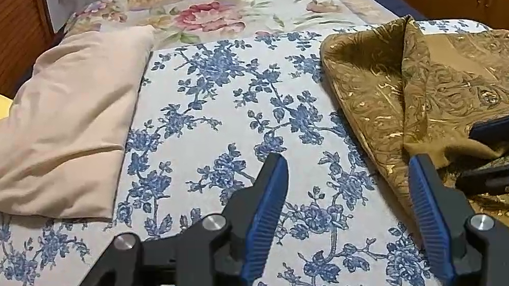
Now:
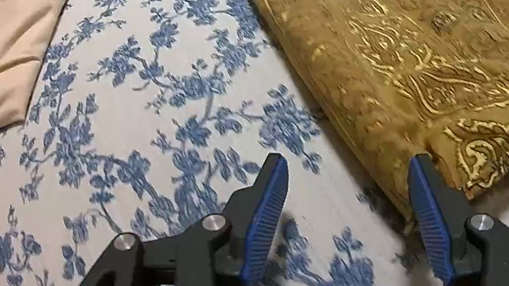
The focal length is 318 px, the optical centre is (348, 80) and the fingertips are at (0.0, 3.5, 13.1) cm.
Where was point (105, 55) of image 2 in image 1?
[203, 161]
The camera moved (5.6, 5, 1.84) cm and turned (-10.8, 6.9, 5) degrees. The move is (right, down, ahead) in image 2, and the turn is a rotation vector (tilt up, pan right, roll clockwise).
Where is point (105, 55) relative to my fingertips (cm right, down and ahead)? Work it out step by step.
In image 1: (203, 161)
Lens distortion: too large to triangulate
Depth ≈ 18.8 cm
Right of the camera ≈ -18.4 cm
Down from the camera ≈ -1.9 cm
From the fingertips = (right, down, depth) − fingertips = (-18.4, -1.9, 18.8) − (0.0, 3.5, 13.1) = (-18.4, -5.4, 5.7) cm
Between the fingers? no
